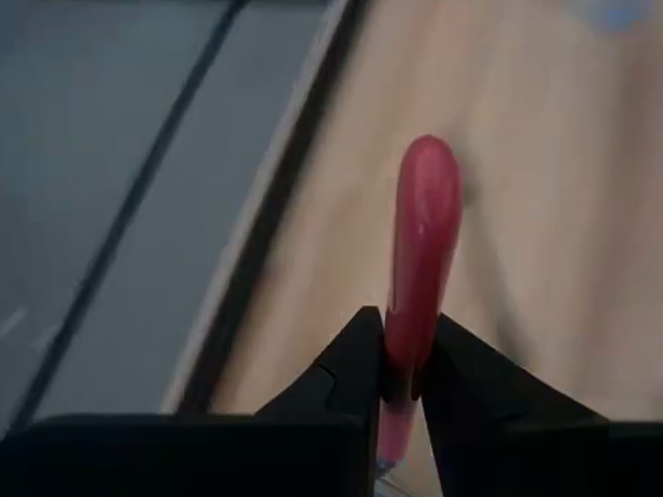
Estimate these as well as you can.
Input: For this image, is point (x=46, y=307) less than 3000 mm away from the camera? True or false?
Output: True
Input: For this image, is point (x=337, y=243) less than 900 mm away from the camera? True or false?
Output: True
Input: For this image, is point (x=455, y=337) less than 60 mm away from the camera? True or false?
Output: False
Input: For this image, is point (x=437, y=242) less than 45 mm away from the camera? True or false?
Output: False
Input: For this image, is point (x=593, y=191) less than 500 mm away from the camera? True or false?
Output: True
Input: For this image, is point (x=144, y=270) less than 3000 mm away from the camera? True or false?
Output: True
